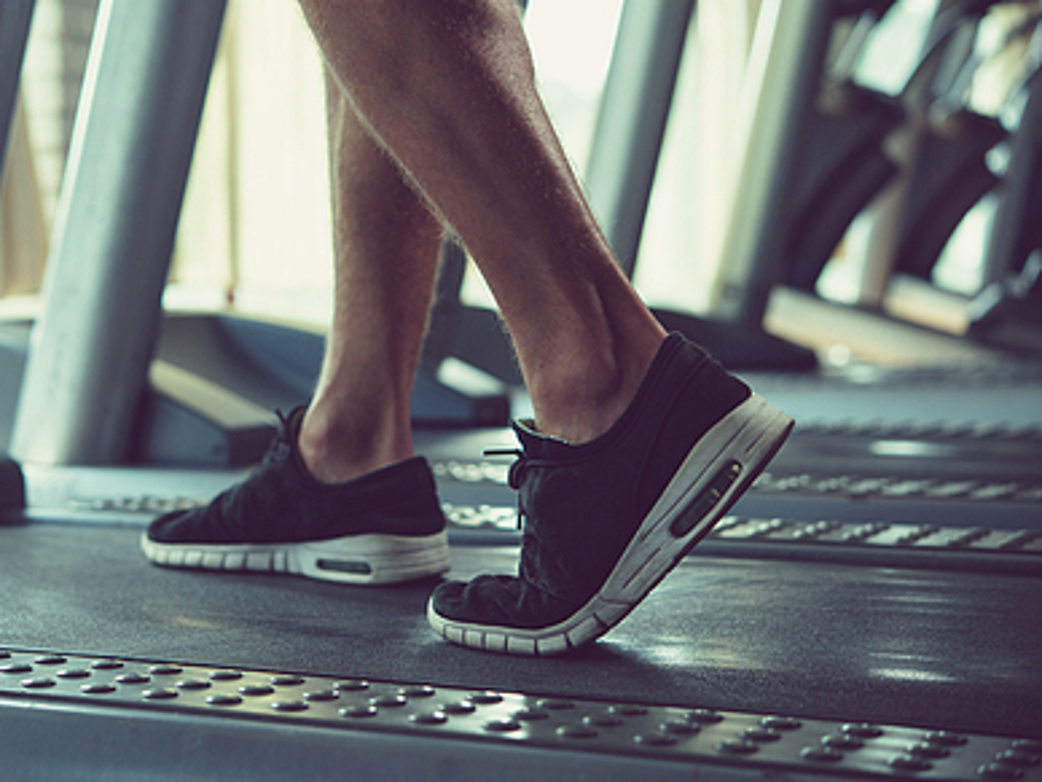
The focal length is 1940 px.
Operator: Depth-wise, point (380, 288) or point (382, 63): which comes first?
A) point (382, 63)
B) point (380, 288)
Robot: A
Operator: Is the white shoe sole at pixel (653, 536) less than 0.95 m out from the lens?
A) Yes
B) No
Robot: B
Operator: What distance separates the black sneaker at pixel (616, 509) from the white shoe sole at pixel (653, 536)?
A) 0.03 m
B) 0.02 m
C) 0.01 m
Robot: A
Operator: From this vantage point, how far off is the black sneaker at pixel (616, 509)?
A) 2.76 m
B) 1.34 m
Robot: B
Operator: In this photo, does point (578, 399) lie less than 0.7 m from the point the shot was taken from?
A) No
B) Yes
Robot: A
